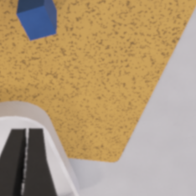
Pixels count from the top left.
1. Between the block at pixel 37,12 and the surface at 193,185, which is further from where the shot was taken?
The surface at 193,185.
2. Compared with the surface at 90,120, is the surface at 81,0 closer to the camera? (Y/N)
Y.
3. how far away is the surface at 159,32 from the camera in this shot
A rough figure will do.
43 centimetres.
4. Please tell me the depth of the surface at 146,7 as seen from the camera. A rough figure will do.
40 centimetres.
